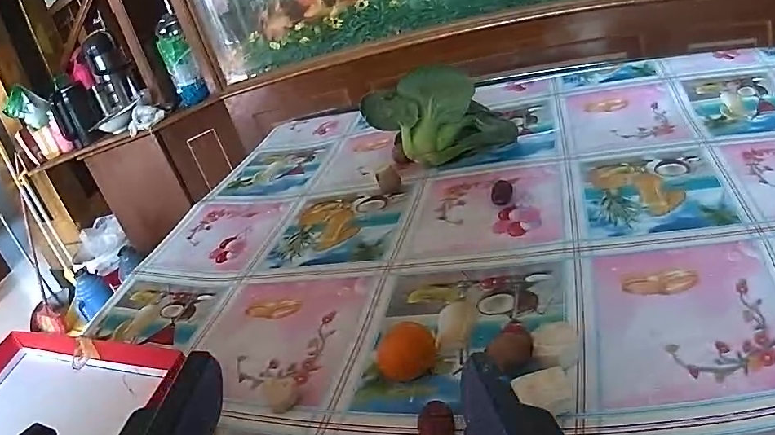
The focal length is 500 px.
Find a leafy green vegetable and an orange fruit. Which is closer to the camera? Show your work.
Leafy green vegetable: pixel (435, 111), depth ≈ 47.1 cm
Orange fruit: pixel (408, 349), depth ≈ 26.5 cm
Compare the depths: 26.5 < 47.1
Closer to the camera: orange fruit
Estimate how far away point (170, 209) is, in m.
1.63
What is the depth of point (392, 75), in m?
1.30
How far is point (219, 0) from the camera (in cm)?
140.4
